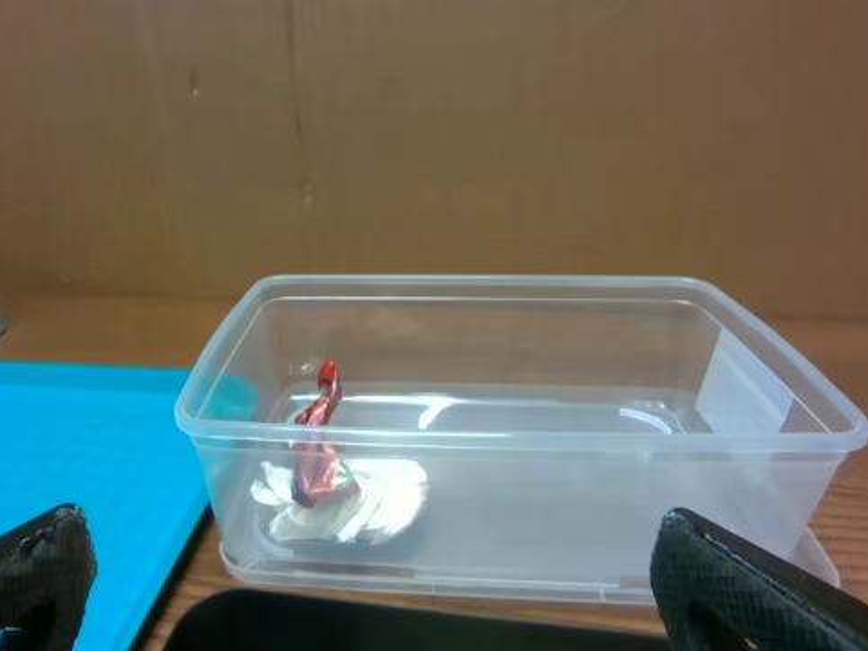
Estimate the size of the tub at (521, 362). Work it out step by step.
True size ≈ 29.0 cm
Opposite edges: (186, 433), (864, 444)
Size in pixels = sqrt((864 - 186)^2 + (444 - 433)^2) = 678 px
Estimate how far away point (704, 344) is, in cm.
38.9
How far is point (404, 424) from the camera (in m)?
0.432
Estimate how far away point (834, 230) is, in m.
0.548
